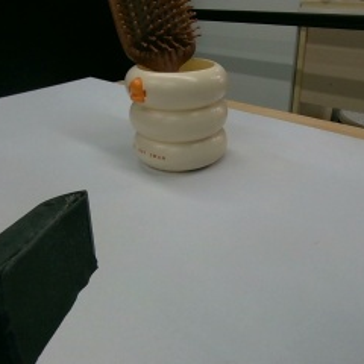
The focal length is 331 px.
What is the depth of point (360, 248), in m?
0.243
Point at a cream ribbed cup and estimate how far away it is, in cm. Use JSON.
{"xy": [178, 114], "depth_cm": 31.1}
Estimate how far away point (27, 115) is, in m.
0.496
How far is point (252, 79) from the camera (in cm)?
161.7
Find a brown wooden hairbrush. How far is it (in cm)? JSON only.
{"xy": [152, 29], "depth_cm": 31.8}
